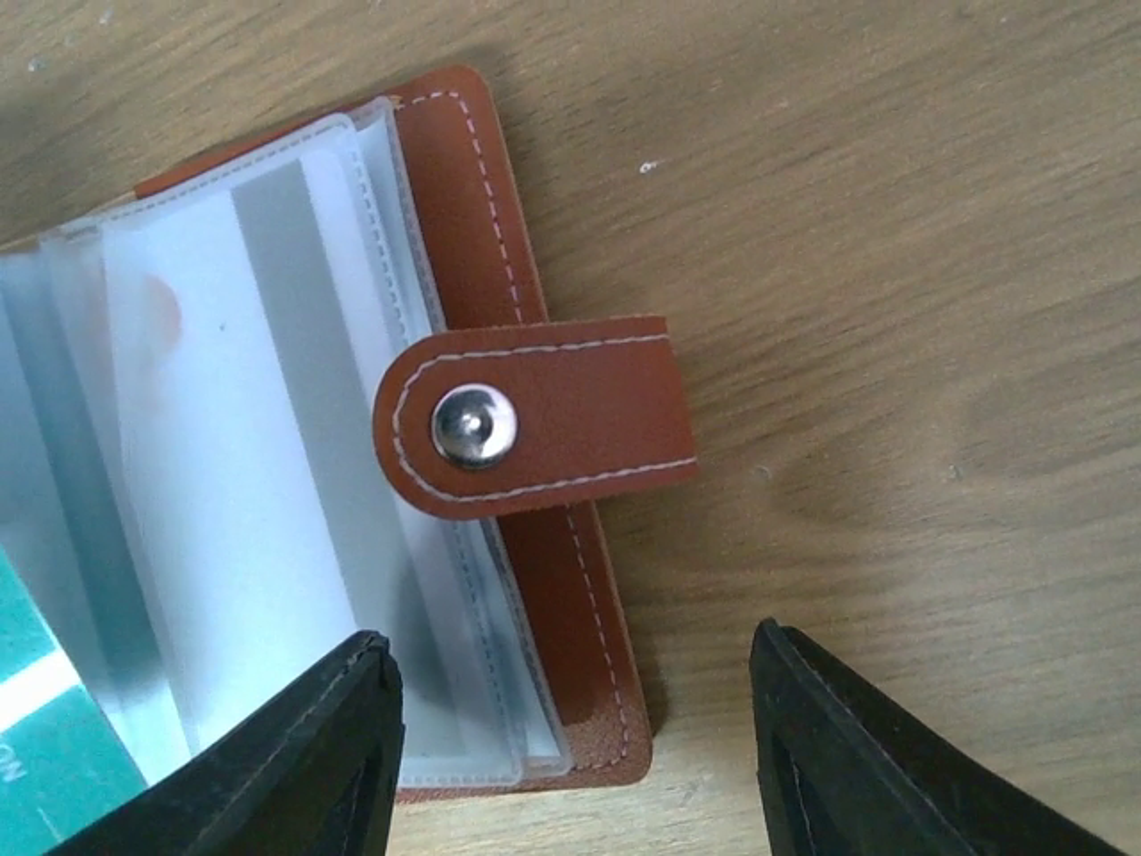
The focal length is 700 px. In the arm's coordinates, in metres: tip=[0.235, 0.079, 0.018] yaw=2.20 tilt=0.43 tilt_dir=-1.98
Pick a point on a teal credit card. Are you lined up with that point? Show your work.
Teal credit card: at (68, 771)
Spot straight below the gripper: (578, 667)
Gap right in the picture ≈ -0.067 m
Gap up in the picture ≈ -0.013 m
Picture right, in the arm's axes = (cos(yaw), sin(yaw)) = (cos(2.20), sin(2.20)) = (-0.589, 0.808)
Picture up, in the arm's axes = (-sin(yaw), cos(yaw)) = (-0.808, -0.589)
Move = gap right · picture right + gap up · picture up = -0.067 · (-0.589, 0.808) + (-0.013) · (-0.808, -0.589) = (0.050, -0.046) m
Target = tip + move = (0.235, 0.079) + (0.050, -0.046) = (0.285, 0.033) m
Length of the move = √(0.050² + (-0.046)²) = 0.068 m
Lined up (within 0.02 m)? 0.068 ≥ 0.02, so no
